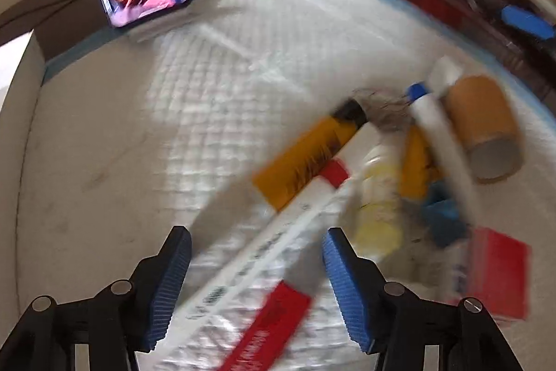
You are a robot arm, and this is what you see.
**Question:** If the cardboard roll is going to bump into the yellow bottle at (380, 197) by moving sideways, it has to move which way in the picture, right or left?
**Answer:** left

**Question:** Asked which side of the cardboard roll the yellow bottle at (380, 197) is on, which answer would be the truth, right or left?
**Answer:** left

**Question:** When a scanner sweeps this picture from top to bottom, does it reach the yellow bottle at (380, 197) earlier than the cardboard roll?
**Answer:** no

**Question:** Scanning the photo from top to bottom, do you reach the cardboard roll before the yellow bottle at (380, 197)?
**Answer:** yes

